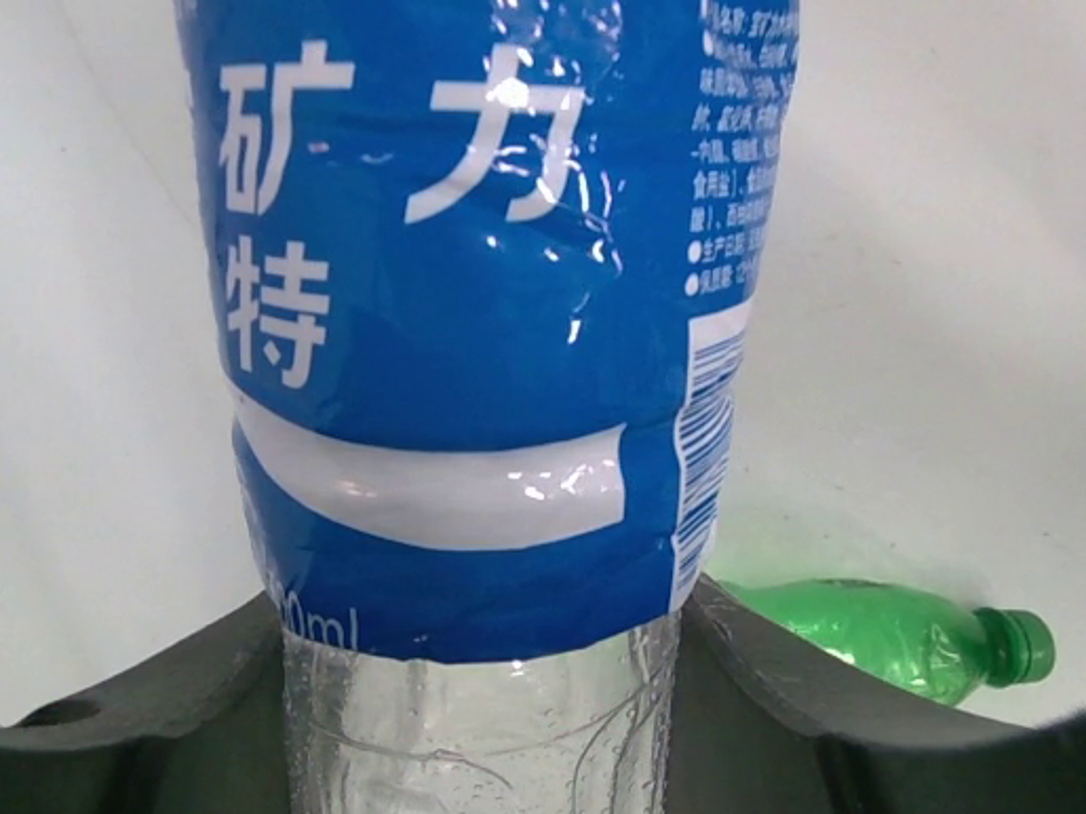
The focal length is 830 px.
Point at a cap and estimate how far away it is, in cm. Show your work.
Position in the image: (1019, 635)
Endpoints: (1011, 611), (1024, 681)
Size in the image = √((1024 − 1011)² + (681 − 611)²) = 71 px
Real size ≈ 2.8 cm
Depth = focal length × real size ÷ size in the image = 830 × 2.8 ÷ 71 = 32.7 cm
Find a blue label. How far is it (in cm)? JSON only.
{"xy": [486, 169], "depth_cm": 6.6}
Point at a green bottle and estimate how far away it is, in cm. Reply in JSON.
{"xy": [931, 646], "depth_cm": 31.0}
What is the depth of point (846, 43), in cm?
42.4
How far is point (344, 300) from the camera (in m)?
0.071
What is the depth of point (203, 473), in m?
0.408
